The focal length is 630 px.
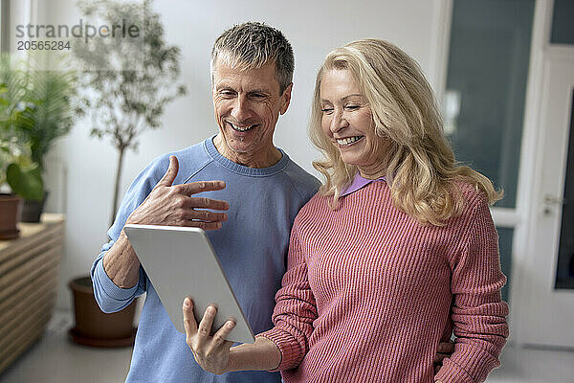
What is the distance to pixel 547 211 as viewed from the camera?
14.9 ft

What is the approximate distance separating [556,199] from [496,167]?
0.48 metres

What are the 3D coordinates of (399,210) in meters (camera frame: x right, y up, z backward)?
(0.25, -0.04, -1.40)

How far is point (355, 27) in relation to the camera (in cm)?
440

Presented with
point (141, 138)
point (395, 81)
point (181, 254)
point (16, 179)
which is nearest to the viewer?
point (181, 254)

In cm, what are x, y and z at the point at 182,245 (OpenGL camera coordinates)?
(-19, -10, -113)

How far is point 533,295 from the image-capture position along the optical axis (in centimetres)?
455

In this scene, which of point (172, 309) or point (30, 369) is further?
point (30, 369)

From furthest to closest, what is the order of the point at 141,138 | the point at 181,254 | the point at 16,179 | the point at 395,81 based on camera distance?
1. the point at 141,138
2. the point at 16,179
3. the point at 395,81
4. the point at 181,254

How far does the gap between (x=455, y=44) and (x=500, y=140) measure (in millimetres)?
760

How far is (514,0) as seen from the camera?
4434mm

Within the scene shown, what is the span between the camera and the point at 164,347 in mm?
1476

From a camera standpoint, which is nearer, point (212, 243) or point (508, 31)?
point (212, 243)

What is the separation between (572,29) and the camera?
14.6 ft

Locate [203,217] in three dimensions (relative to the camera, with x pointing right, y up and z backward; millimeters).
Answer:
(-181, -57, -1356)

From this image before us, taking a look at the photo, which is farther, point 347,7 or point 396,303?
point 347,7

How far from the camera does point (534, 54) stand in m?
4.44

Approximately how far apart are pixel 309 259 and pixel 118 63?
307 centimetres

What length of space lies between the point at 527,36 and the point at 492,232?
11.6 feet

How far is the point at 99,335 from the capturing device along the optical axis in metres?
3.87

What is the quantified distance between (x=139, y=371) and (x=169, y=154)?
20.7 inches

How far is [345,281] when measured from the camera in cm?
136

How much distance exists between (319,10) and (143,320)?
3.34 m
